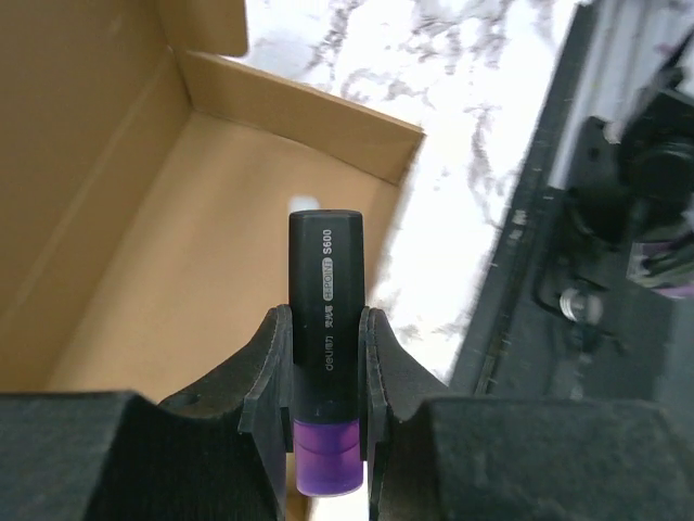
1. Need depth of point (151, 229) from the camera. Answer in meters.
0.306
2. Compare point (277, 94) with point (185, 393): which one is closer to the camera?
point (185, 393)
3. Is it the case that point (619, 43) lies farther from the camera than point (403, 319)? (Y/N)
Y
